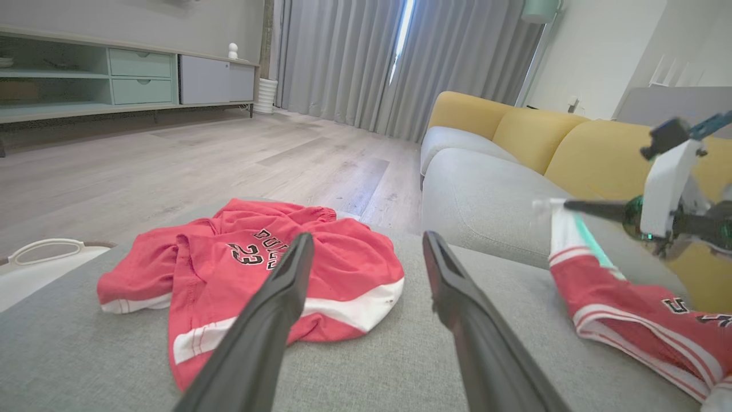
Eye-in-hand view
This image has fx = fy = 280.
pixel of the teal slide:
No teal slide in view
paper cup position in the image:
No paper cup in view
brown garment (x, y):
No brown garment in this image
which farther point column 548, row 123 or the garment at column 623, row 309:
point column 548, row 123
